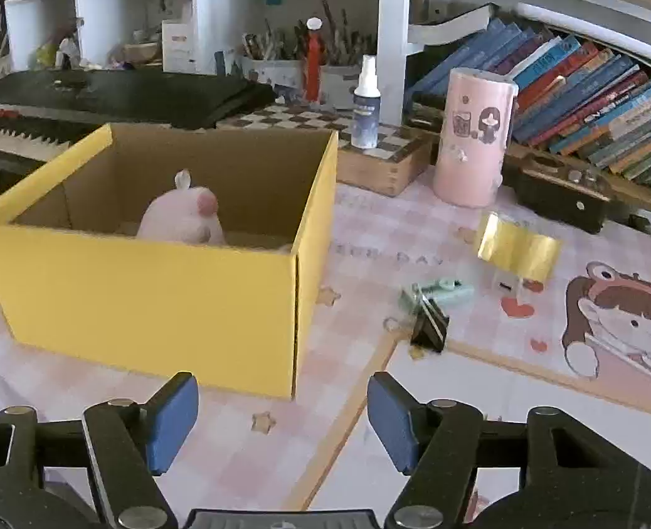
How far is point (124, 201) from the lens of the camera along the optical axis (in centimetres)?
46.7

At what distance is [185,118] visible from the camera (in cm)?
67.9

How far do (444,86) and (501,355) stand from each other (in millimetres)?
488

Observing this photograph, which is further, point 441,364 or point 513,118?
point 513,118

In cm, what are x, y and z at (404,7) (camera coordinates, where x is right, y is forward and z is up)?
(11.7, 57.6, 35.5)

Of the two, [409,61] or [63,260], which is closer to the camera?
[63,260]

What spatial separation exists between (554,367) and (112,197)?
1.476 ft

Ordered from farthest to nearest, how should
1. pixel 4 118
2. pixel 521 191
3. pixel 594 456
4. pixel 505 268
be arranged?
pixel 4 118 > pixel 521 191 > pixel 505 268 > pixel 594 456

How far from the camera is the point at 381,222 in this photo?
512 millimetres

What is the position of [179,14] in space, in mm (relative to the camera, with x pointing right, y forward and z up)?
(-368, 1056, 657)

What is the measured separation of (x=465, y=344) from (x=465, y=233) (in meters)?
0.185

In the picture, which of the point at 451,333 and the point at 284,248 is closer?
the point at 451,333

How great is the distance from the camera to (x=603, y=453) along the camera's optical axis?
7.0 centimetres

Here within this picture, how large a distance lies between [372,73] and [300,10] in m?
0.521

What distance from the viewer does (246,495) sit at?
9.50 inches

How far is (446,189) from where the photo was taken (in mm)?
562

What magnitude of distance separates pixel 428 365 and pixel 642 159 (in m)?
0.535

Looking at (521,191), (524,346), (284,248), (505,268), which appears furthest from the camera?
(521,191)

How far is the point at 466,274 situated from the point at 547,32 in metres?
0.421

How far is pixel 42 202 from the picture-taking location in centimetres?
33.4

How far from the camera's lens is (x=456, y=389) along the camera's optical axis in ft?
1.047

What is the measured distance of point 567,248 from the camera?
498 mm

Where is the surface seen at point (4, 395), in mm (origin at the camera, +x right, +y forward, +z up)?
(-264, 311, -109)
